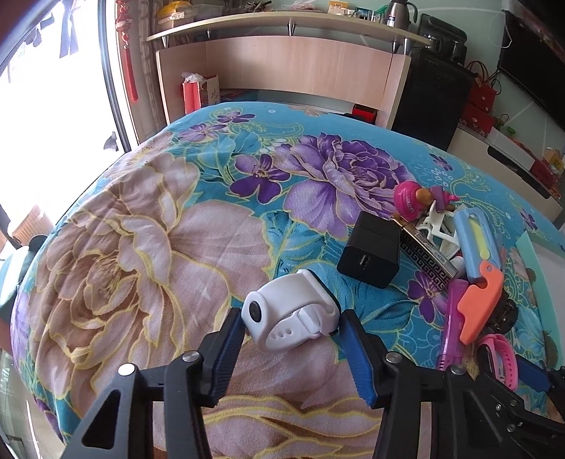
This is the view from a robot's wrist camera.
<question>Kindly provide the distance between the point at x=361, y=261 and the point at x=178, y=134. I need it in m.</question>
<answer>about 0.328 m</answer>
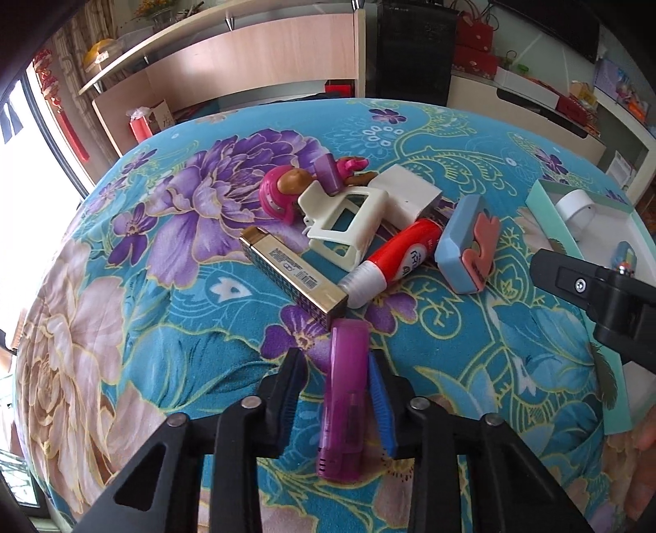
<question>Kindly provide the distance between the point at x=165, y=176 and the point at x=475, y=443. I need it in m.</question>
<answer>about 0.346 m</answer>
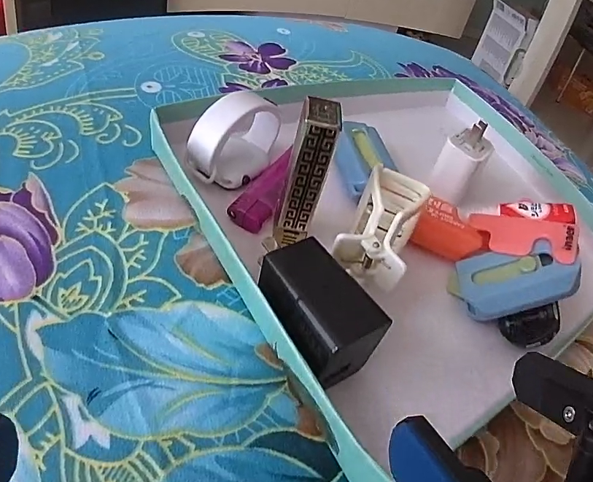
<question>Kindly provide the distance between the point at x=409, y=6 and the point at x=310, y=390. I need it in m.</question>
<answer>about 1.781 m</answer>
